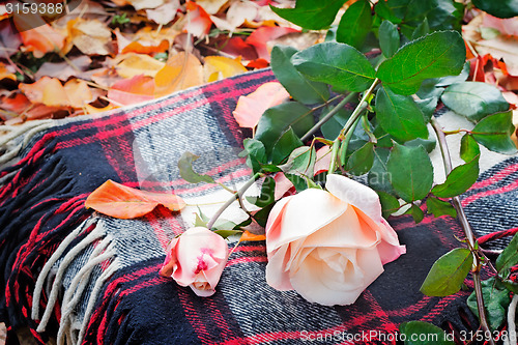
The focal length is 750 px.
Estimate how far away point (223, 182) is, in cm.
56.3
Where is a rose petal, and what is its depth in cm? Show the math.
Location: (323, 280)
Opposite edges: (295, 289), (382, 268)
Size in the image = sqrt((382 - 295)^2 + (289 - 268)^2) = 89 px
True size: about 5.1 cm
Distance = focal length * true size / size in the image = 750 * 5.1 / 89 = 43.0 cm
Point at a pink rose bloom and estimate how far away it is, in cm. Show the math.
Location: (329, 242)
Opposite edges: (266, 269), (383, 219)
Size in the image = sqrt((383 - 266)^2 + (269 - 219)^2) = 127 px
True size: about 7.0 cm
Distance = focal length * true size / size in the image = 750 * 7.0 / 127 = 41.3 cm
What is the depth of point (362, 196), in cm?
39.2
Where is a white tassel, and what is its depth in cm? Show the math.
Location: (62, 271)
Opposite edges: (36, 331), (97, 223)
Size in the image = sqrt((97 - 36)^2 + (331 - 223)^2) = 124 px
True size: about 8.3 cm
Distance = focal length * true size / size in the image = 750 * 8.3 / 124 = 50.2 cm
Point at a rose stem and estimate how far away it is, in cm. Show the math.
Location: (350, 124)
Opposite edges: (328, 172), (376, 78)
Size in the image = sqrt((376 - 328)^2 + (172 - 78)^2) = 106 px
True size: about 6.5 cm
Distance = focal length * true size / size in the image = 750 * 6.5 / 106 = 46.0 cm
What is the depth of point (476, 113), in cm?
56.0
